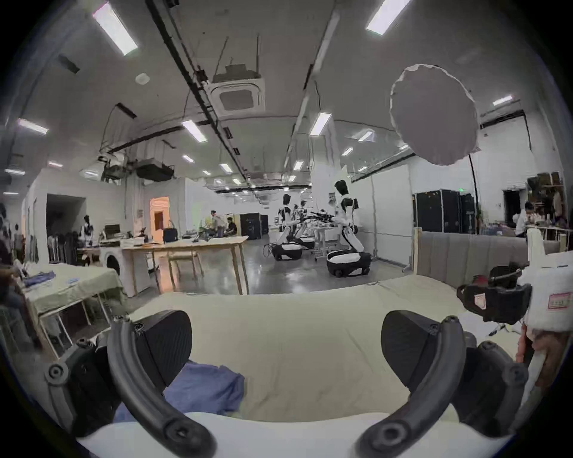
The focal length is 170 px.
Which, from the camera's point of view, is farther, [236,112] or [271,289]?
[236,112]

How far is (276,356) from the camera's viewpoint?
0.492 metres

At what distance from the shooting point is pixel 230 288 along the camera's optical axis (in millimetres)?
2360

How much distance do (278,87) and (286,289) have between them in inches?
215.51

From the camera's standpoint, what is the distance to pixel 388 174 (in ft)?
8.796

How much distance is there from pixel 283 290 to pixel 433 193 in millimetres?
4001

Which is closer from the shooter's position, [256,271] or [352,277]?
[352,277]

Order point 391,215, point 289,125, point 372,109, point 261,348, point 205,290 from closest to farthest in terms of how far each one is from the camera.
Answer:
point 261,348
point 205,290
point 391,215
point 372,109
point 289,125

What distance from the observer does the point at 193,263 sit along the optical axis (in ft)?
8.782

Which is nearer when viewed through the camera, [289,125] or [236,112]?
[236,112]

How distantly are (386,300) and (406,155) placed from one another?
8.476 m

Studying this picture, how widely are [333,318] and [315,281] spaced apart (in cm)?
179.6

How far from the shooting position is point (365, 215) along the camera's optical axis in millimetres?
3504

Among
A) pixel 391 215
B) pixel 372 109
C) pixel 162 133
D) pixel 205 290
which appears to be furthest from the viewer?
pixel 372 109

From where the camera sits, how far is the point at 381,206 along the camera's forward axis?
298.4cm

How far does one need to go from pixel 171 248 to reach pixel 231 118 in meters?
5.963

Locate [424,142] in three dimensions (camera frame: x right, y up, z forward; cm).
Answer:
(116.2, 73.2, 98.8)

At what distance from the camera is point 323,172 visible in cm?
584.7

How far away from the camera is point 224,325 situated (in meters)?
0.699

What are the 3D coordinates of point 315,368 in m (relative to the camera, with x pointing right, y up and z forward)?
(0.091, -0.448, 0.419)

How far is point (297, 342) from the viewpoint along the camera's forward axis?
1.884 ft

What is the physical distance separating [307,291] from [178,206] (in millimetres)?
6258

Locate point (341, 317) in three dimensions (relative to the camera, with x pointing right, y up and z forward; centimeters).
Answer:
(26.5, -42.7, 72.4)
